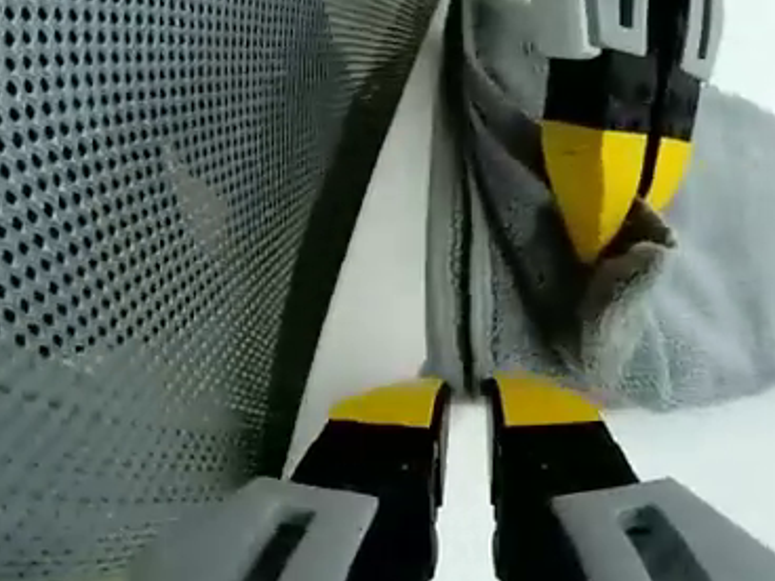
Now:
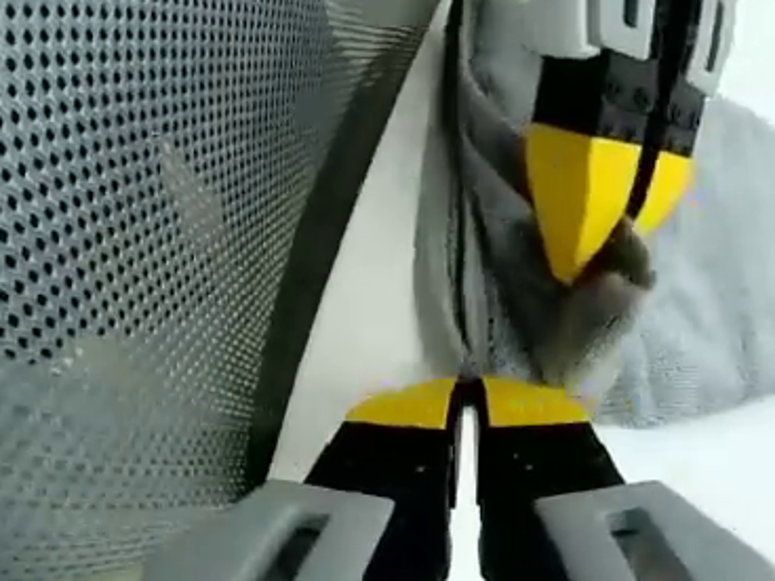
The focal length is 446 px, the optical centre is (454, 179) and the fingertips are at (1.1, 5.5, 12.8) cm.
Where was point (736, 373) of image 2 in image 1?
[748, 360]
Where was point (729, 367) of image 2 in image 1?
[741, 353]
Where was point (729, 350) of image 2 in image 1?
[741, 336]
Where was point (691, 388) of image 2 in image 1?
[705, 374]
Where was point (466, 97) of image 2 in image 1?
[475, 87]
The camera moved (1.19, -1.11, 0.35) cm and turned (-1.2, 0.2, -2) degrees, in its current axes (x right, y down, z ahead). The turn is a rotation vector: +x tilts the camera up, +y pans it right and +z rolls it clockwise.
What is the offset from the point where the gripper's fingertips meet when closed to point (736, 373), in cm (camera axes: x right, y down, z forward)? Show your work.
Match in image 1: (748, 360)
Lens distortion: too large to triangulate
Depth by eye ≈ 16.7 cm
Right of the camera ≈ 13.4 cm
Down from the camera ≈ 9.3 cm
From the fingertips = (right, down, depth) - fingertips = (13.4, 9.3, 16.7) - (1.1, 5.5, 12.8) = (12.3, 3.8, 3.9) cm
Between the fingers? no
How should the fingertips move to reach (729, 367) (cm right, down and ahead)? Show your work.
Match in image 1: (741, 353)
Lens distortion: too large to triangulate
Depth by eye ≈ 16.8 cm
Right of the camera ≈ 13.0 cm
Down from the camera ≈ 8.9 cm
From the fingertips = (right, down, depth) - fingertips = (13.0, 8.9, 16.8) - (1.1, 5.5, 12.8) = (11.9, 3.4, 4.0) cm
Between the fingers? no
